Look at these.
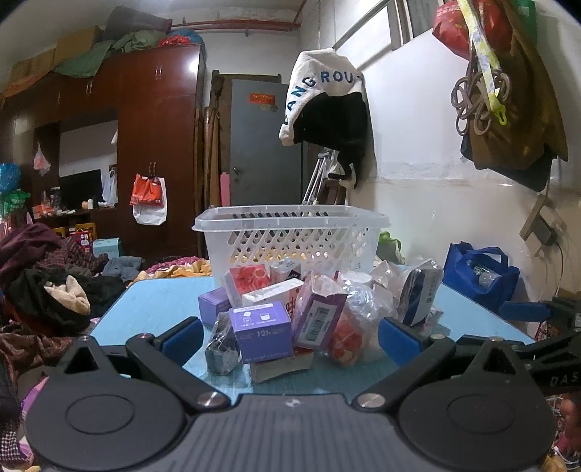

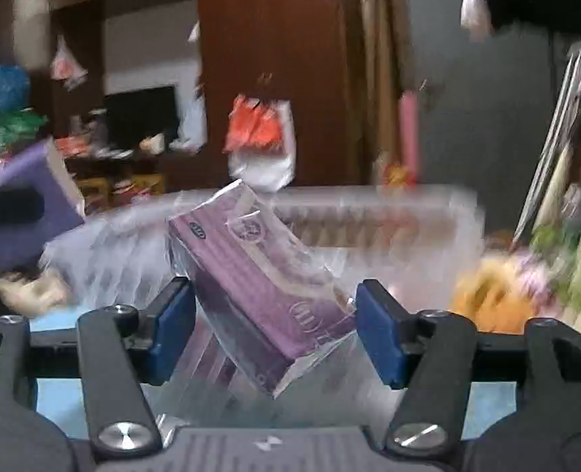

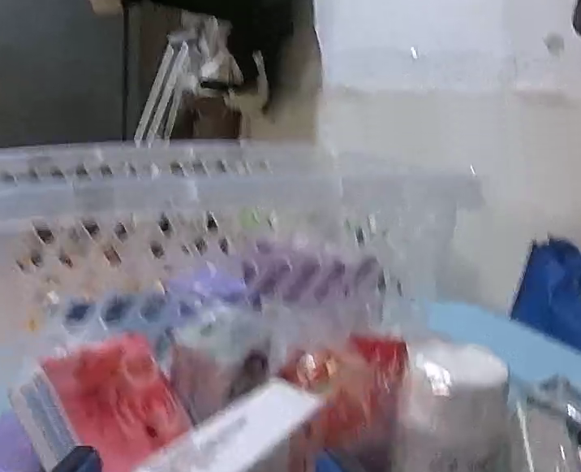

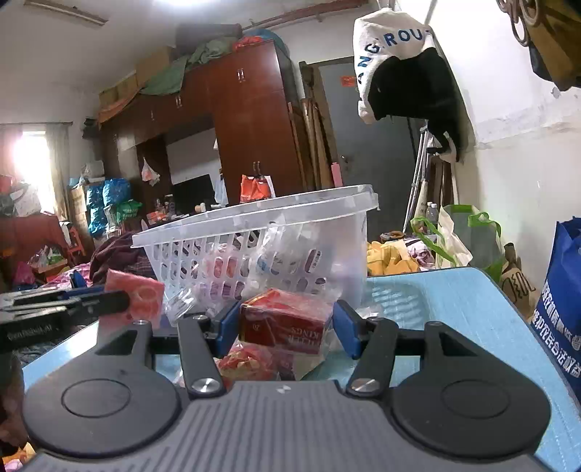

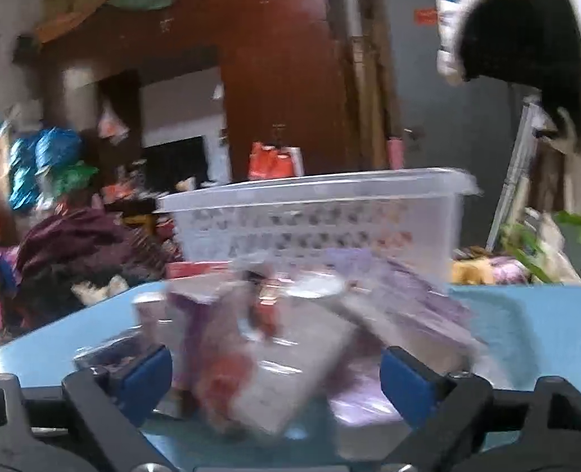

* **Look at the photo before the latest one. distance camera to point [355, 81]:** 226 cm
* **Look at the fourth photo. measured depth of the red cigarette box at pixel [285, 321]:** 12 cm
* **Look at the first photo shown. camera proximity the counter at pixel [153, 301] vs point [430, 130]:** the counter at pixel [153, 301]
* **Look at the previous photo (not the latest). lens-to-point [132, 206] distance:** 284 cm
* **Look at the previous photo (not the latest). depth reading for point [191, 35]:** 225 cm
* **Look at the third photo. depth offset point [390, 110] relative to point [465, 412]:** 96 cm
